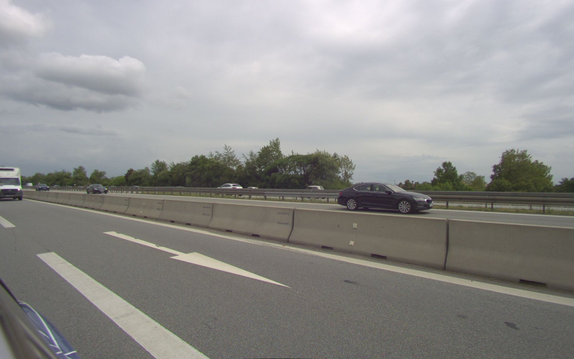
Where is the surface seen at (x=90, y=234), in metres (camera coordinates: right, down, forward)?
(-5.56, 1.59, 8.64)

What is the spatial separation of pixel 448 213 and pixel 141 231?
42.4ft

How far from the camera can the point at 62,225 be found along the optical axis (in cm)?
1090

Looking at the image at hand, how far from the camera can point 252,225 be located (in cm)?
837

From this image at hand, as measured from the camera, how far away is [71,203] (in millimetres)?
20900

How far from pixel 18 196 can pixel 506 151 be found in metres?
76.1

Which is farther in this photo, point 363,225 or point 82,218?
point 82,218

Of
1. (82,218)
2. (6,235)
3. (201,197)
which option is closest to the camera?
(6,235)

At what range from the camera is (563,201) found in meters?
12.9

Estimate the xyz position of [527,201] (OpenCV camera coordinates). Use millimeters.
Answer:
(11242, 1031, 13701)

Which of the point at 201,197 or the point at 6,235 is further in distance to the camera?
the point at 201,197

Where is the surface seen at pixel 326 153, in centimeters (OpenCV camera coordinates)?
(895, -505, 6090)

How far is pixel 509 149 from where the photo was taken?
58.9 m

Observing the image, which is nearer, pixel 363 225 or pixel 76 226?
pixel 363 225

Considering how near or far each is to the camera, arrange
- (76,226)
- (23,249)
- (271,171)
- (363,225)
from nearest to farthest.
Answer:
(363,225) < (23,249) < (76,226) < (271,171)

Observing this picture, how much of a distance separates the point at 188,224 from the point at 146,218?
3.30m

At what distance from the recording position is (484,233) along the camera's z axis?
4.80 meters

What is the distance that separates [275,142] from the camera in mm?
67804

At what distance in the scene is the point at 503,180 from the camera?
2063 inches

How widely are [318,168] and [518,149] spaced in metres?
38.7

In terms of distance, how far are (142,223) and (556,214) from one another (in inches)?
688

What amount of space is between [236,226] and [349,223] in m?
3.71

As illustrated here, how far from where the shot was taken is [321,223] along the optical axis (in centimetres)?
691
